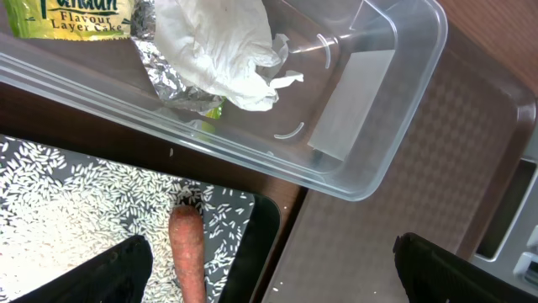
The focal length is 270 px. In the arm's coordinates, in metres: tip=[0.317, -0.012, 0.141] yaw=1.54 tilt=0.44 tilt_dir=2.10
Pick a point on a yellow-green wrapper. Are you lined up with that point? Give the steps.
Yellow-green wrapper: at (79, 20)
Spot straight below the gripper: (204, 153)
Error right in the image ≈ -0.076 m
Error up in the image ≈ 0.095 m
Image right, in the arm's axes = (cos(yaw), sin(yaw)) = (cos(1.54), sin(1.54)) = (0.031, 1.000)
Image up, in the arm's axes = (-sin(yaw), cos(yaw)) = (-1.000, 0.031)
Move = error right × image right + error up × image up = -0.076 × (0.031, 1.000) + 0.095 × (-1.000, 0.031) = (-0.097, -0.073) m
Goal = tip + move = (0.317, -0.012) + (-0.097, -0.073) = (0.220, -0.085) m
Length of the move = √((-0.097)² + (-0.073)²) = 0.121 m
Lined up (within 0.02 m)? 0.121 ≥ 0.02, so no
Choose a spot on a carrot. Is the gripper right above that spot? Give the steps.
Carrot: at (186, 223)
Spot straight below the gripper: (204, 153)
Error right in the image ≈ -0.020 m
Error up in the image ≈ -0.049 m
Image right, in the arm's axes = (cos(yaw), sin(yaw)) = (cos(1.54), sin(1.54)) = (0.031, 1.000)
Image up, in the arm's axes = (-sin(yaw), cos(yaw)) = (-1.000, 0.031)
Move = error right × image right + error up × image up = -0.020 × (0.031, 1.000) + (-0.049) × (-1.000, 0.031) = (0.048, -0.022) m
Goal = tip + move = (0.317, -0.012) + (0.048, -0.022) = (0.365, -0.034) m
Length of the move = √(0.048² + (-0.022)²) = 0.053 m
Lined up (within 0.02 m)? 0.053 ≥ 0.02, so no
